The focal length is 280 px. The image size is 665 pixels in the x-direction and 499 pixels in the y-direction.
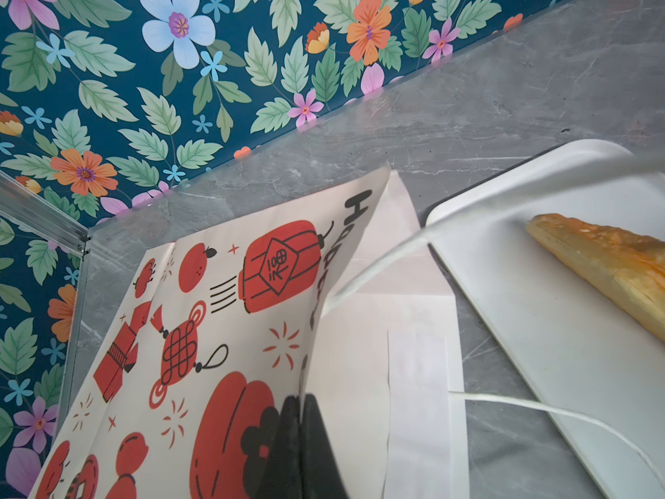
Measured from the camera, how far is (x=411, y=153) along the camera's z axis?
0.400 metres

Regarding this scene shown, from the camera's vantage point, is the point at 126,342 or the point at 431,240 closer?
the point at 126,342

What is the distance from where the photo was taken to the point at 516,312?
0.277 m

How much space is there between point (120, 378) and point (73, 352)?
24.3 centimetres

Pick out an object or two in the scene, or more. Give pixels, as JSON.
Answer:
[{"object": "paper bag", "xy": [222, 323]}]

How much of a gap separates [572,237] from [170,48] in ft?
1.597

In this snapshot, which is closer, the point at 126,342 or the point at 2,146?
the point at 126,342

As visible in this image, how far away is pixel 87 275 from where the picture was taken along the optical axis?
1.320ft

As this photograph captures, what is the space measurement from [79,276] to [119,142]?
229 mm

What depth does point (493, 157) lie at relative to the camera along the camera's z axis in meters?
0.371

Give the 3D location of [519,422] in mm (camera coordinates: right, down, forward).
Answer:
(150, 132, 243)

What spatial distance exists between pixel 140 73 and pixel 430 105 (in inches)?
16.25

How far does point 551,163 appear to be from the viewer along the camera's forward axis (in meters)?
0.345

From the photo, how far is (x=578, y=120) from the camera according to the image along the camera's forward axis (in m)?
0.373

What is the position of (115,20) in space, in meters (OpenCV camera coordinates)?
(-0.258, -0.255, 0.307)

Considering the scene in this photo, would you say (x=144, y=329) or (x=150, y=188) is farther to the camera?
(x=150, y=188)

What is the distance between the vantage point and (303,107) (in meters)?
0.477

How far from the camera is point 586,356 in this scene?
254mm
